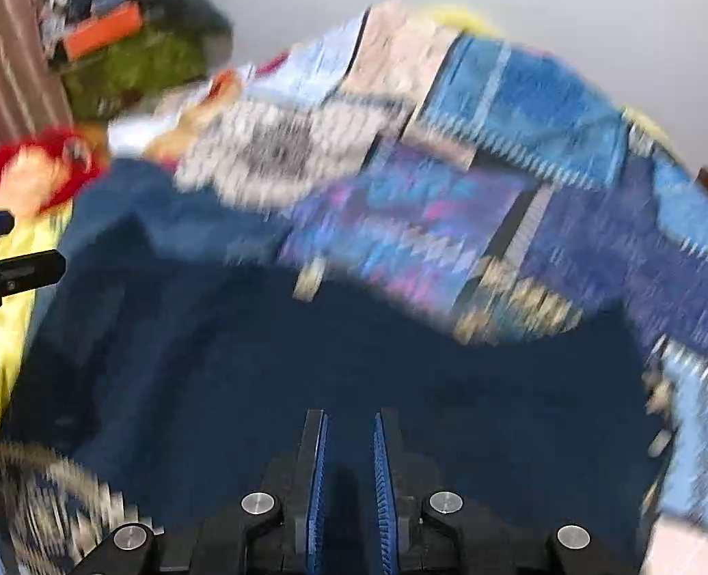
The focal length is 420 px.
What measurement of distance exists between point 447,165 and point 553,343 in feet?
0.945

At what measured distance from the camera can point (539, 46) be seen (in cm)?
102.8

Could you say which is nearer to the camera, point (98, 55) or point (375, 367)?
point (375, 367)

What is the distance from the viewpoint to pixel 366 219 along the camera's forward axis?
1.007 ft

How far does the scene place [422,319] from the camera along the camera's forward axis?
24.2 cm

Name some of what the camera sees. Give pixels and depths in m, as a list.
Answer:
- patchwork bed cover (538, 124): 0.449 m
- big dark blue garment (347, 356): 0.223 m

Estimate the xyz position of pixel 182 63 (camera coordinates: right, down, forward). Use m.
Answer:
(-0.676, -0.902, 1.397)

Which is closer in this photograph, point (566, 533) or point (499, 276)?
point (566, 533)

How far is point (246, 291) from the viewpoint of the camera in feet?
0.849

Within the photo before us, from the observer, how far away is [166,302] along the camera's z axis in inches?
9.99

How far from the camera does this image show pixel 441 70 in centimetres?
46.8

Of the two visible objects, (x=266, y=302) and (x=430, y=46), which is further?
(x=430, y=46)

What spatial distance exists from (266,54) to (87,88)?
0.720 m

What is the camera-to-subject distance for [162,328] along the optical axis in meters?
0.239

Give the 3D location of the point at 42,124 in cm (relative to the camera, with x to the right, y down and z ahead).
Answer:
(-129.8, -70.6, 130.0)

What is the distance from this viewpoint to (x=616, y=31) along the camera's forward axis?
0.865 metres

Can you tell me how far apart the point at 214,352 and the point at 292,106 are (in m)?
0.392

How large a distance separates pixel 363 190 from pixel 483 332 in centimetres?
17.2
